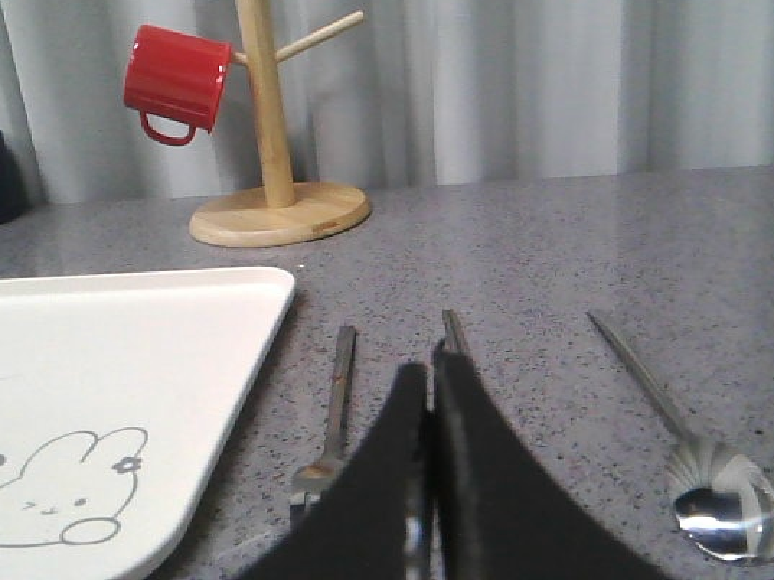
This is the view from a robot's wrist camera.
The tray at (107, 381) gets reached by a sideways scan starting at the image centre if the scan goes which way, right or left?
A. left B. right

A

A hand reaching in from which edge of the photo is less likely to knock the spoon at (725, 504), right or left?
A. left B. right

A

